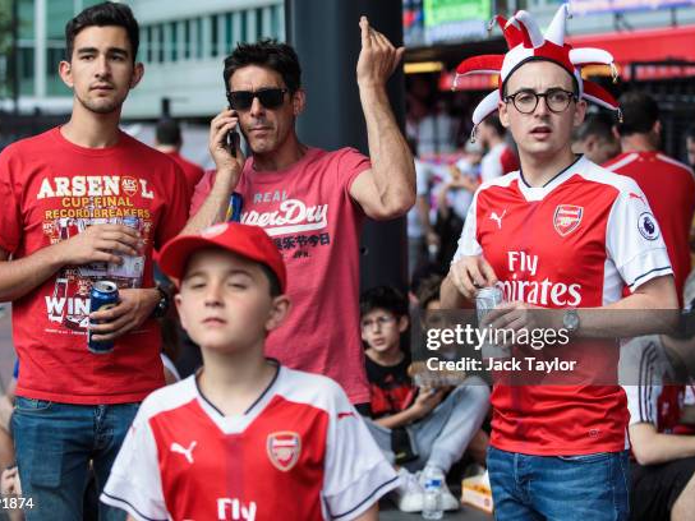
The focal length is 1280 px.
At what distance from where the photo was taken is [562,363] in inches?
158

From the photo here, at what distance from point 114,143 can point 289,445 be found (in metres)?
1.66

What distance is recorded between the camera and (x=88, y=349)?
172 inches

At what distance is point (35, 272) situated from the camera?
429 cm

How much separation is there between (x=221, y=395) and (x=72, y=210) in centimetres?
129

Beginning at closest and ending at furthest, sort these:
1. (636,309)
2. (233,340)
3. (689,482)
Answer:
1. (233,340)
2. (636,309)
3. (689,482)

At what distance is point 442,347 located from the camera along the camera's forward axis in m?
4.46

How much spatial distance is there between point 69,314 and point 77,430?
40 cm

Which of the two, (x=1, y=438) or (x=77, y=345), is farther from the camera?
(x=1, y=438)

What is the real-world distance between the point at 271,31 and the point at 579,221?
49720 mm

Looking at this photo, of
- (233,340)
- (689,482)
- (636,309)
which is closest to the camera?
(233,340)

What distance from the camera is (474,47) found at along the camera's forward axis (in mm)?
14077

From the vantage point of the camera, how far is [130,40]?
459 centimetres

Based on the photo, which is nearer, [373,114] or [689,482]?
[373,114]

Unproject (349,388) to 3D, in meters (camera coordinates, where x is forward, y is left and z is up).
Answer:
(4.38, -0.01, -0.44)

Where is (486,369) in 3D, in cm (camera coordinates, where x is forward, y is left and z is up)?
(431, -46, -37)

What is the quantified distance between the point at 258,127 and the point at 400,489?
12.0 ft

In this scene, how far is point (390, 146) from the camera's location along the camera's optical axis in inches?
170

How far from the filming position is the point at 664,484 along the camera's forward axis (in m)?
6.03

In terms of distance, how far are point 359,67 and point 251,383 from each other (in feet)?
4.79

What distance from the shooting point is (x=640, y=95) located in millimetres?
7735

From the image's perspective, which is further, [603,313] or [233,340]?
[603,313]

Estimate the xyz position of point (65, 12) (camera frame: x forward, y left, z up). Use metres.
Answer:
(62.46, 13.71, 12.09)
